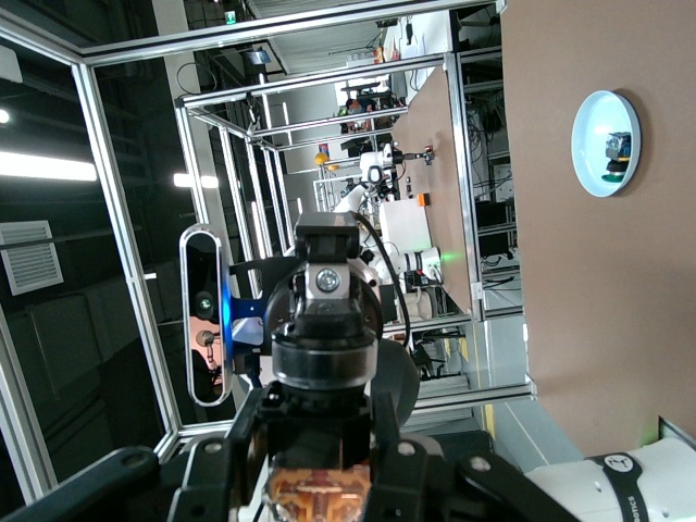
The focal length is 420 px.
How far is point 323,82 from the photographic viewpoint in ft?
5.944

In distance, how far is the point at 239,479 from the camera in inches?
4.75

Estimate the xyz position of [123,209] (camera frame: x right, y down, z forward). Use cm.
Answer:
(-68.2, -16.1, 125.5)

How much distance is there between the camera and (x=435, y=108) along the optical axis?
82.99 inches

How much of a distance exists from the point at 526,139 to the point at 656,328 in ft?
1.922

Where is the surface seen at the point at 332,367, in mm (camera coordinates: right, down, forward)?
(-5, 31, 125)

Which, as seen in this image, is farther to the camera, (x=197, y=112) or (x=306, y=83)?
(x=197, y=112)

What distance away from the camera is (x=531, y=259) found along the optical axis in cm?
117.6

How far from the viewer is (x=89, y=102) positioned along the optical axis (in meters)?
1.168

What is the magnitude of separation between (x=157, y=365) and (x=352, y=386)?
1385mm

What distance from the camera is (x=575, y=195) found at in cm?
88.8

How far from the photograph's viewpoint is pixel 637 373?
761 millimetres

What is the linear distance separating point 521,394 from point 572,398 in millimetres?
302

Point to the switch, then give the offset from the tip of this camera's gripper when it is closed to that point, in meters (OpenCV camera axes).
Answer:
(318, 492), offset (0.001, 0.010, -0.036)

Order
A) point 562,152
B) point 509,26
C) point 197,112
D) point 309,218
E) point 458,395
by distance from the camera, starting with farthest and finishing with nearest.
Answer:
point 197,112 → point 458,395 → point 509,26 → point 562,152 → point 309,218

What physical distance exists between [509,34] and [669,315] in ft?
2.703

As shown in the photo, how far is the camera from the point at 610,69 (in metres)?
0.717

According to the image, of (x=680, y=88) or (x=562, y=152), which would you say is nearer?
(x=680, y=88)
